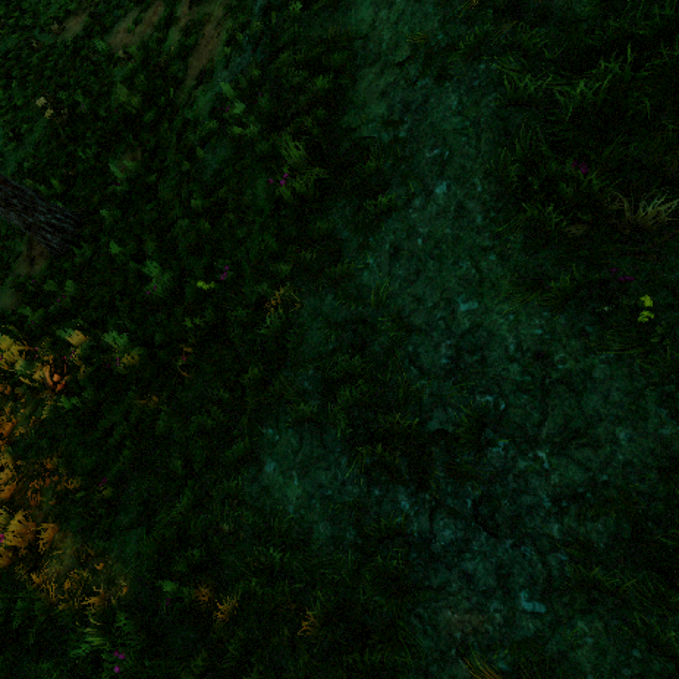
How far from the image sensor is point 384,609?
3.14 m

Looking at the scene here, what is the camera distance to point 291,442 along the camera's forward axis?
152 inches

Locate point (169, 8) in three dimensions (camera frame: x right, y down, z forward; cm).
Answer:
(-322, -624, 870)

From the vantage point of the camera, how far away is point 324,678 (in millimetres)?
3219

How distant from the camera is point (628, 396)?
2.82 m

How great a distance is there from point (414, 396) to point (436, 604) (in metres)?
1.37

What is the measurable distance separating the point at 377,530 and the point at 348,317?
1634 mm

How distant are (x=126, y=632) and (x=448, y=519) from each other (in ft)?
8.75

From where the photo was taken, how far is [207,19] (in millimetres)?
7035

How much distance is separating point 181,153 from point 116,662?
5.97 meters

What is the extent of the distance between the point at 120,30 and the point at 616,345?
13411mm

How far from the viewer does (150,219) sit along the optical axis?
664 cm

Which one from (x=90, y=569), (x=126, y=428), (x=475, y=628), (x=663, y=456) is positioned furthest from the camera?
(x=126, y=428)

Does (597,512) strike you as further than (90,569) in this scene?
No

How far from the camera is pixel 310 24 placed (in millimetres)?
4908

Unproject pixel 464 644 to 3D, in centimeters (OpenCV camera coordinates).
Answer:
(77, 192, 300)

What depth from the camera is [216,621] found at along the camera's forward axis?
11.7 feet

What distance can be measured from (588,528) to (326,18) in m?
4.98

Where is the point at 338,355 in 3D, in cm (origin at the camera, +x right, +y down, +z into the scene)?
(-2, 13, 380)

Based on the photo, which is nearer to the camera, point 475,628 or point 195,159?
point 475,628

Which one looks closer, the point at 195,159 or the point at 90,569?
the point at 90,569

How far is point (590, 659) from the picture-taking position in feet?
8.98

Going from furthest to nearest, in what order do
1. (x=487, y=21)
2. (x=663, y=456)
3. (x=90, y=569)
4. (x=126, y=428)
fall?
1. (x=126, y=428)
2. (x=90, y=569)
3. (x=487, y=21)
4. (x=663, y=456)
